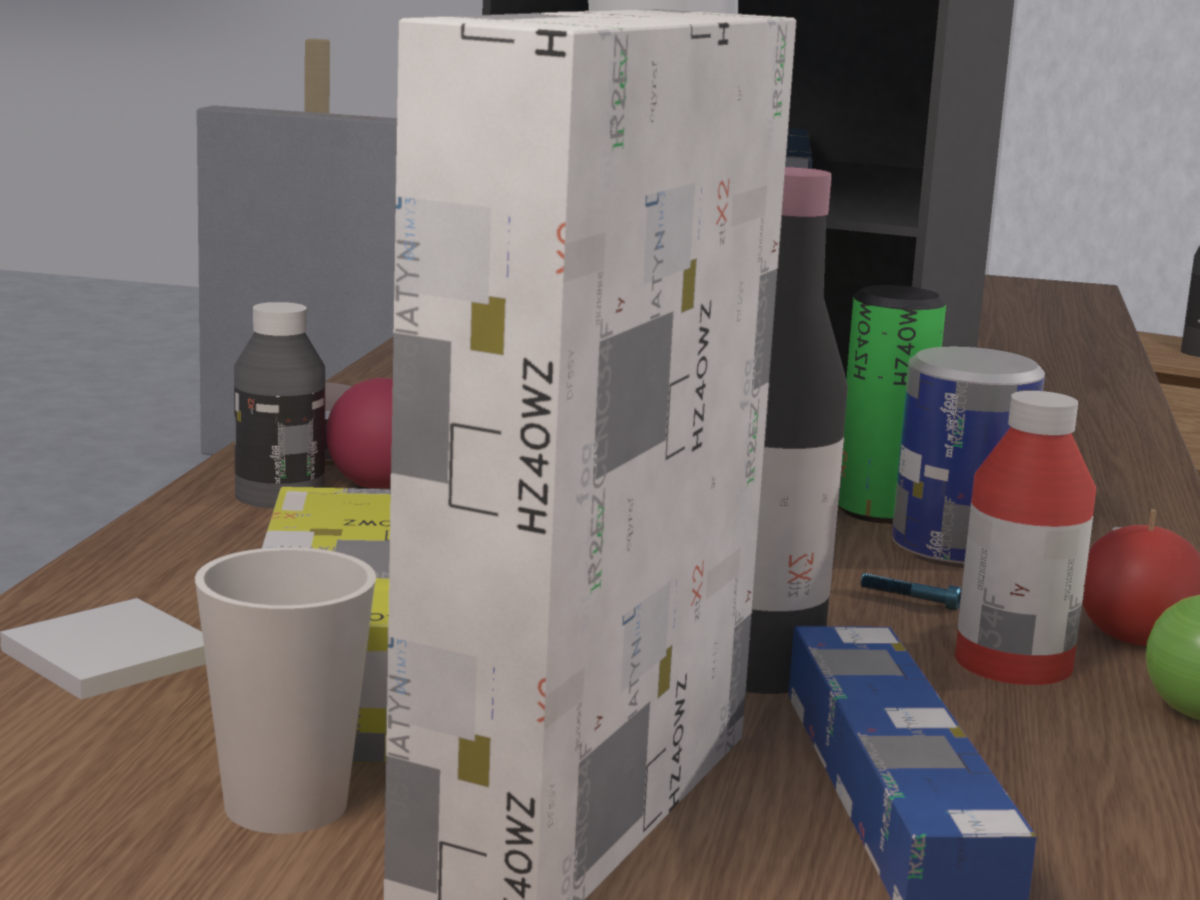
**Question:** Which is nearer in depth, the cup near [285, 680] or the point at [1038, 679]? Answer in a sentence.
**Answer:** The cup near [285, 680] is in front.

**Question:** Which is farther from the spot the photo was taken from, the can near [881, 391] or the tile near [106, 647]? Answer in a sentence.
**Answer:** The can is the more distant one.

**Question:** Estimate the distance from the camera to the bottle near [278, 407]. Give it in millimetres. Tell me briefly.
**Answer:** Approximately 1027 millimeters.

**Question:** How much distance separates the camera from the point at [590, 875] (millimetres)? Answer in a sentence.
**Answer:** It's roughly 638 millimeters from the lens.

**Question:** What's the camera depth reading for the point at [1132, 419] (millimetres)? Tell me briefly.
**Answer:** 1343 millimeters from the camera.

